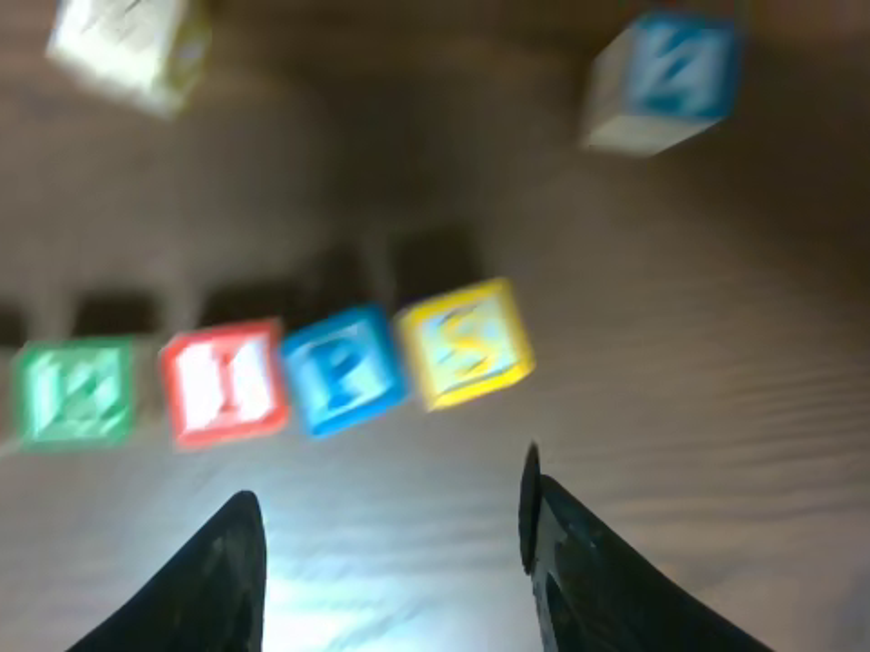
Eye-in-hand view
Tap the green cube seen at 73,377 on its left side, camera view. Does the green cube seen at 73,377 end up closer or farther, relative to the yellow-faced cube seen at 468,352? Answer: closer
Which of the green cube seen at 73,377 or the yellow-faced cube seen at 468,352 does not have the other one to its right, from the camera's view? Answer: the yellow-faced cube
